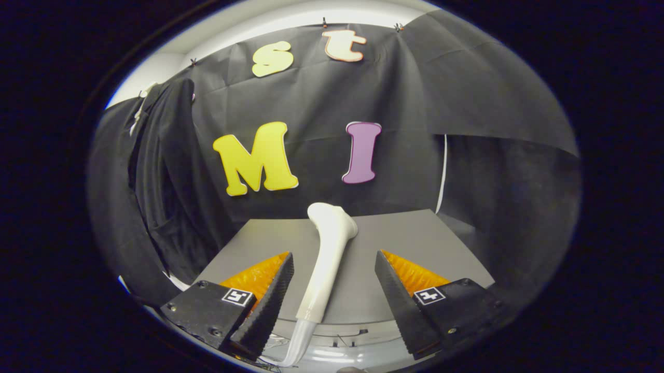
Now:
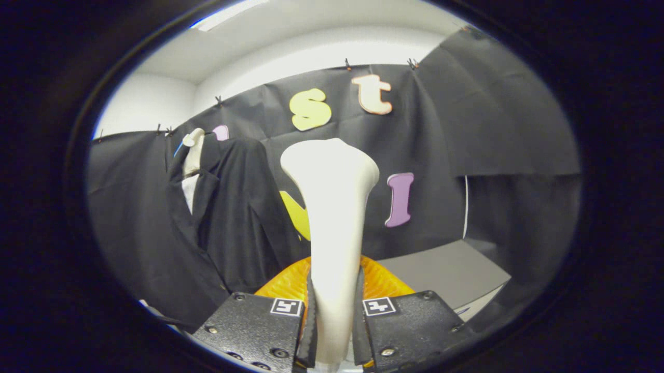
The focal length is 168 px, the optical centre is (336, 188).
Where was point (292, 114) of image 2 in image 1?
[254, 63]
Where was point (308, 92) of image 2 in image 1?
[274, 44]
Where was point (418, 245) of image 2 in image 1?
[381, 212]
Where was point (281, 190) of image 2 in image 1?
[229, 134]
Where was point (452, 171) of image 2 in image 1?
[429, 128]
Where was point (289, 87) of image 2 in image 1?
[258, 43]
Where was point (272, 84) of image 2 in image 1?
[243, 42]
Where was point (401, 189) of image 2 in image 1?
[364, 139]
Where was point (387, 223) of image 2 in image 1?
[344, 177]
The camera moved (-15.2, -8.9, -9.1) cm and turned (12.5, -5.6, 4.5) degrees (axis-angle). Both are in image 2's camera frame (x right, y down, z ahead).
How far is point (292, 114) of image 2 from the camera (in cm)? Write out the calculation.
In image 1: (254, 63)
Lens distortion: too large to triangulate
Depth by eye ≈ 73.0 cm
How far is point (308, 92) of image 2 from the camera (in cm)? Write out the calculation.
In image 1: (274, 44)
Lens distortion: too large to triangulate
Depth by eye ≈ 71.2 cm
